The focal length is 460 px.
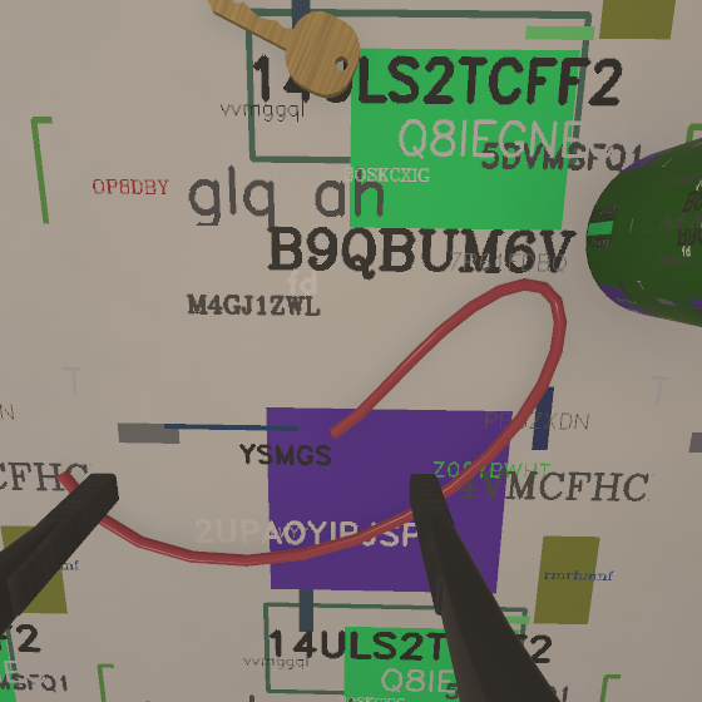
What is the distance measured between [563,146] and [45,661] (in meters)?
0.285

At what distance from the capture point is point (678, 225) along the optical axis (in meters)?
0.109

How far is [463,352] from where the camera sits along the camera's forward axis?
0.545ft

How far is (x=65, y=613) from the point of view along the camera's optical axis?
191 millimetres

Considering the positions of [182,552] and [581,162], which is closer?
[581,162]

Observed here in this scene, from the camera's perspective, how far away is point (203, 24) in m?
0.145

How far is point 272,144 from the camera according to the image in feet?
0.499

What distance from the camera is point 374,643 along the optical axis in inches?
7.57

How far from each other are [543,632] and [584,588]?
0.026m

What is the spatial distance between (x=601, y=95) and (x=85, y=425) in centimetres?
21.2

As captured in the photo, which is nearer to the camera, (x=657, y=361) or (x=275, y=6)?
(x=275, y=6)

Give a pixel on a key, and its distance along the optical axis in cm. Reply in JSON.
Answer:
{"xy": [303, 45], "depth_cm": 14.3}

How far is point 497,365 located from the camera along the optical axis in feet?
0.548

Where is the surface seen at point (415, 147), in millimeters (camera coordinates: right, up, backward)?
(21, 67, -152)

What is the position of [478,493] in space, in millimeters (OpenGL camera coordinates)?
(49, -55, -178)

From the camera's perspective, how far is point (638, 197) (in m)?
0.127

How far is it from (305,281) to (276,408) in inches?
1.89
